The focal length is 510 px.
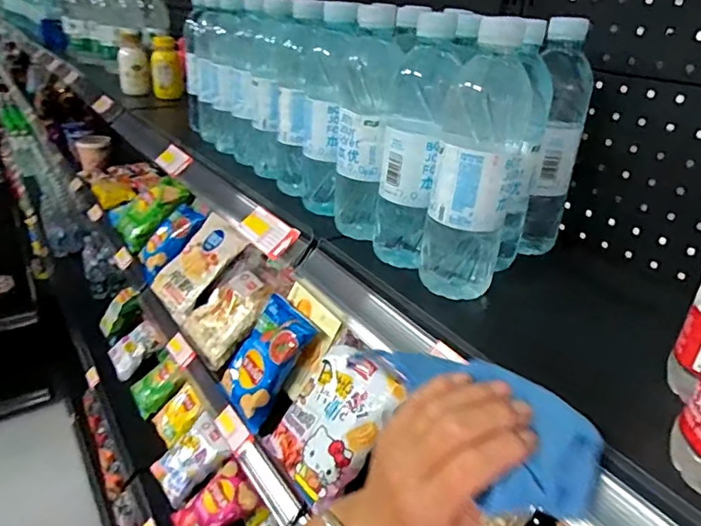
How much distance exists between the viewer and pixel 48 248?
2286 millimetres

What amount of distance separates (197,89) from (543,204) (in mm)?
557

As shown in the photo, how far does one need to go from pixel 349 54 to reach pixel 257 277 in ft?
1.993

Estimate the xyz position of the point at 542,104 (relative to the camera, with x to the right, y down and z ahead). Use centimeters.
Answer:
(16.0, -13.3, 42.8)

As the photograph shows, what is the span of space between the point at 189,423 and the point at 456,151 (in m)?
1.278

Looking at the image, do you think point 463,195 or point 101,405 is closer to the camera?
point 463,195

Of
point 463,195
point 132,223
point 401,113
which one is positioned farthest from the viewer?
point 132,223

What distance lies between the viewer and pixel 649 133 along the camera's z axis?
1.527ft

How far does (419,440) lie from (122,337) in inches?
65.24

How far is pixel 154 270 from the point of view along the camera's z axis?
117.6 centimetres

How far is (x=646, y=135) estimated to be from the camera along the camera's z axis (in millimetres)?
468

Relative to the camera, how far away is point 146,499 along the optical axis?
4.467 feet

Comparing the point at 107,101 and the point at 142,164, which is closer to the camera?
the point at 107,101

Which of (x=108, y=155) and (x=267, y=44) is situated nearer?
(x=267, y=44)

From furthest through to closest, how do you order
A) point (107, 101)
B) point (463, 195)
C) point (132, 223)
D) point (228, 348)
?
point (132, 223)
point (107, 101)
point (228, 348)
point (463, 195)

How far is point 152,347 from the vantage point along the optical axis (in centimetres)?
168.3

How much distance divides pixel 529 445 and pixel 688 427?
3.22 inches

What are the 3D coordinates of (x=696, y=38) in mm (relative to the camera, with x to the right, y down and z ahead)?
(284, -185, 422)

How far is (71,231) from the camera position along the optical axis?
226.2cm

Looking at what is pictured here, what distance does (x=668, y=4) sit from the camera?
0.433m

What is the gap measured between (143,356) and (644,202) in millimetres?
1581

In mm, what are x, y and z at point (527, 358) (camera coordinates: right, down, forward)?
(191, 103, 559)

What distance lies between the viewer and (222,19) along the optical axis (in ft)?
2.297
